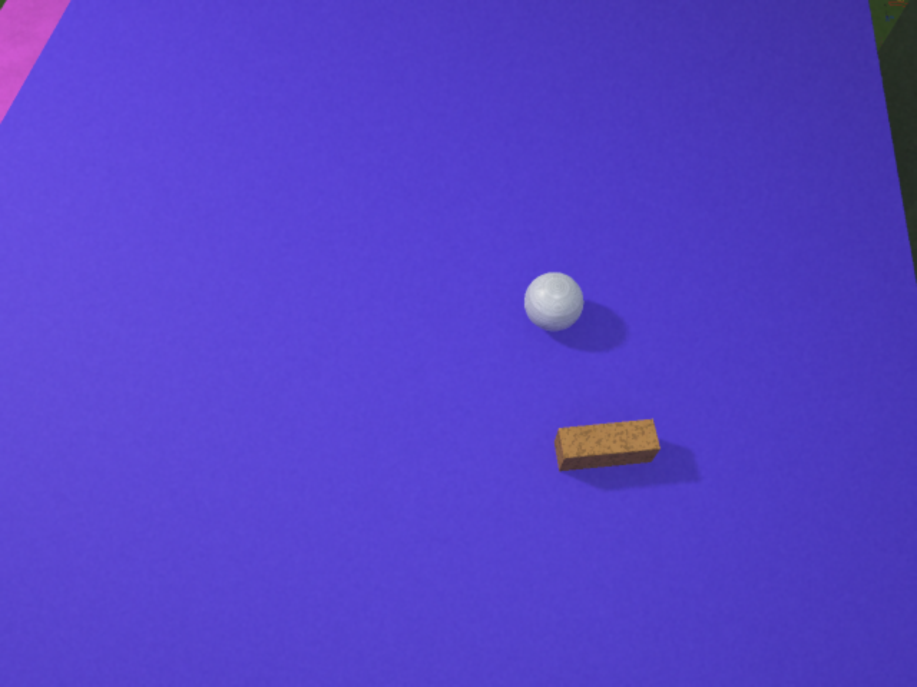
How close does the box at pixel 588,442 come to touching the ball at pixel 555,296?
Around 12 cm.
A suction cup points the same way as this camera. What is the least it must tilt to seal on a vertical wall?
Around 62°.
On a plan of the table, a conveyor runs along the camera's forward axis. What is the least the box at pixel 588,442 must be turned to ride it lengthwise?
Around 84°.
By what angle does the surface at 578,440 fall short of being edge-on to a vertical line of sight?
Around 90°.
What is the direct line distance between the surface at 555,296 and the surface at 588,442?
Around 16 cm.
